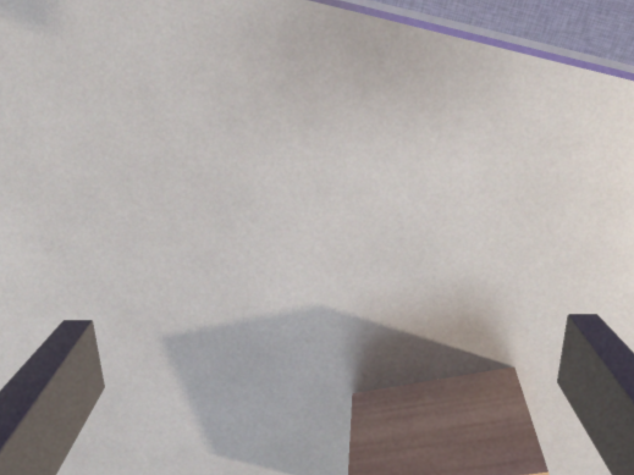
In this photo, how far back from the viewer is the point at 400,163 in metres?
0.21

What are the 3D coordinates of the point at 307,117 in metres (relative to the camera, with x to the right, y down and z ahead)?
(-0.003, -0.039, 0.203)

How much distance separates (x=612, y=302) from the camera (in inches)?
8.77

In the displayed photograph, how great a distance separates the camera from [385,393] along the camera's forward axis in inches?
9.65

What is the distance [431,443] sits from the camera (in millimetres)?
214

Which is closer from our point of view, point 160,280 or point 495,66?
point 495,66

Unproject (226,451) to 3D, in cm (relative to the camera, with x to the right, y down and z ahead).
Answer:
(-4.0, 9.4, 27.1)

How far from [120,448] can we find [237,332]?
0.285 feet

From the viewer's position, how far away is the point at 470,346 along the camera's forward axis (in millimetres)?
236

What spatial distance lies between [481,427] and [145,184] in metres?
0.15

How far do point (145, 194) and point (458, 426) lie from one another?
0.14m

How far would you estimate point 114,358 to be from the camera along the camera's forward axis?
0.25 m

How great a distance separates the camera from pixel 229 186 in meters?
0.22

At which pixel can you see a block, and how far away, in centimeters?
[448, 464], 20.4 centimeters

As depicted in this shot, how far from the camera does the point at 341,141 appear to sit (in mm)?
206

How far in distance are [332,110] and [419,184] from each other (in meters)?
0.04
